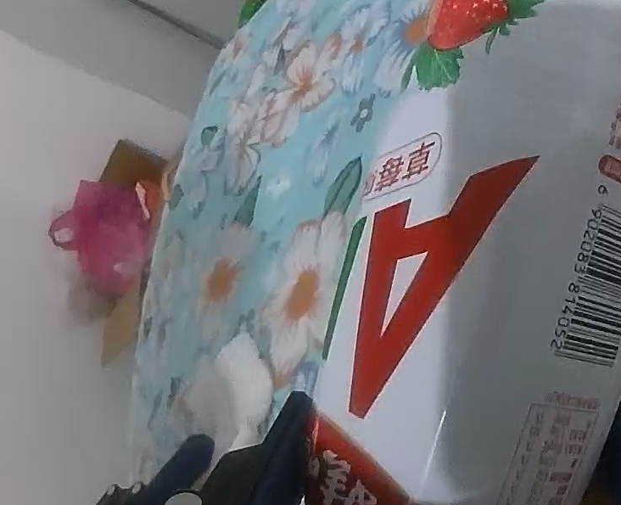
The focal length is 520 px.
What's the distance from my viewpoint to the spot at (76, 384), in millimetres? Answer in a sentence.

The spot at (76, 384) appears at a camera distance of 1426mm.

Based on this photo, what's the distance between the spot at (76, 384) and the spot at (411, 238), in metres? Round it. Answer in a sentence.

The distance of the spot at (76, 384) from the spot at (411, 238) is about 1.57m.

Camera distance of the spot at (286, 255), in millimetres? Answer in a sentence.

Relative to the camera, the spot at (286, 255) sits at a depth of 255mm.

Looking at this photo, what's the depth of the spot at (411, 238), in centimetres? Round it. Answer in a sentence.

From the viewpoint of this photo, the spot at (411, 238) is 9cm away.

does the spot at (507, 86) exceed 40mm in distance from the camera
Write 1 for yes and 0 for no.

1

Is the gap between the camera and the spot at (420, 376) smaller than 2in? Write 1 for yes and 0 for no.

0

